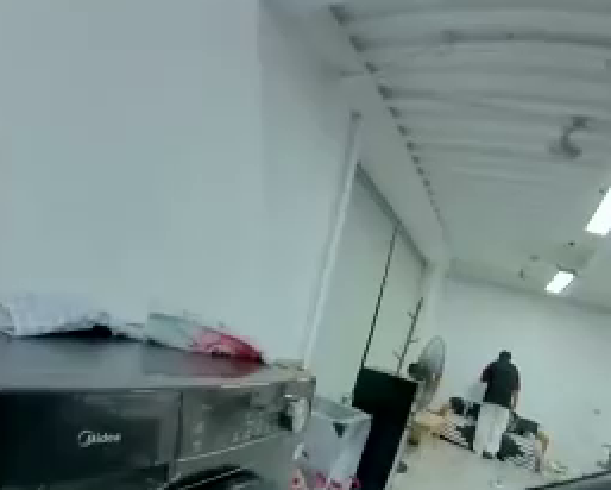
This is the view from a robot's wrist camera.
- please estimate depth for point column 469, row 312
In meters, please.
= 5.426
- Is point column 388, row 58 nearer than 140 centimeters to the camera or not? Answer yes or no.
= No.
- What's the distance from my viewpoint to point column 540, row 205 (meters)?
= 3.265
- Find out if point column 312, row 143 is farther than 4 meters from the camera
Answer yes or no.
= No.
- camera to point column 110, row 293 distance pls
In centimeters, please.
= 103.9
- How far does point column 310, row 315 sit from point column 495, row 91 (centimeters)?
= 179.9
